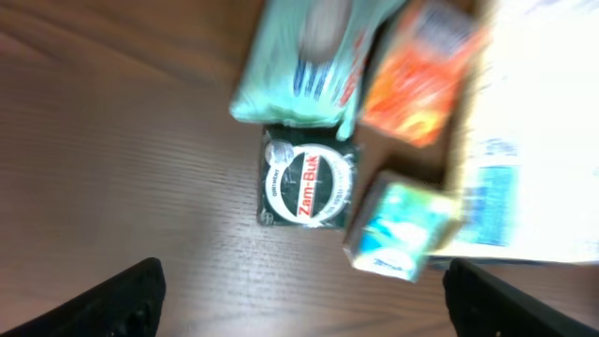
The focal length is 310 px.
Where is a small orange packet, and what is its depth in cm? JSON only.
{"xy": [431, 41], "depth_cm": 17.0}
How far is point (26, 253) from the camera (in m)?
0.214
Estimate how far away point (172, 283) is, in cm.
23.9
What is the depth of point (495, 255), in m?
0.222
